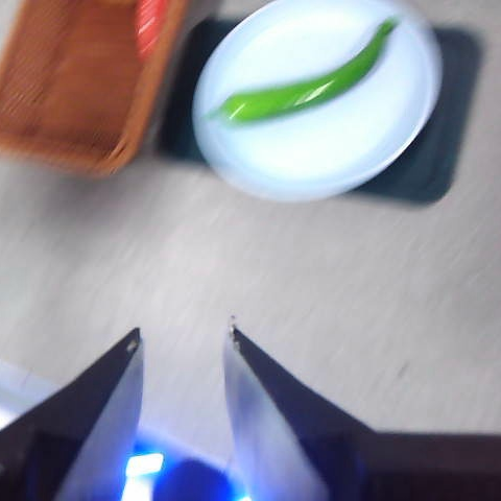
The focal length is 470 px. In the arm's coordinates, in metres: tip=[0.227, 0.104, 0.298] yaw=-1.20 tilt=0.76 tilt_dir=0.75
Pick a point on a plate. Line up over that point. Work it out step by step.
Plate: pixel (312, 152)
Where the gripper would land: (302, 395)
Gap right in the picture ≈ 0.027 m
Gap up in the picture ≈ 0.206 m
Picture right, in the arm's axes = (cos(yaw), sin(yaw)) = (cos(-1.20), sin(-1.20)) = (0.362, -0.932)
Picture up, in the arm's axes = (-sin(yaw), cos(yaw)) = (0.932, 0.362)
Move = gap right × picture right + gap up × picture up = 0.027 × (0.362, -0.932) + 0.206 × (0.932, 0.362) = (0.202, 0.049) m
New position = tip + move = (0.227, 0.104) + (0.202, 0.049) = (0.429, 0.153) m
Distance to move = √(0.202² + 0.049²) = 0.208 m
Lined up before the move (within 0.02 m)? 0.208 ≥ 0.02, so no
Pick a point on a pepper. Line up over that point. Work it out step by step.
Pepper: pixel (306, 88)
Where the gripper would land: (302, 395)
Gap right in the picture ≈ 0.027 m
Gap up in the picture ≈ 0.251 m
Picture right, in the arm's axes = (cos(yaw), sin(yaw)) = (cos(-1.20), sin(-1.20)) = (0.362, -0.932)
Picture up, in the arm's axes = (-sin(yaw), cos(yaw)) = (0.932, 0.362)
Move = gap right × picture right + gap up × picture up = 0.027 × (0.362, -0.932) + 0.251 × (0.932, 0.362) = (0.244, 0.066) m
New position = tip + move = (0.227, 0.104) + (0.244, 0.066) = (0.471, 0.170) m
Distance to move = √(0.244² + 0.066²) = 0.253 m
Lined up before the move (within 0.02 m)? 0.253 ≥ 0.02, so no
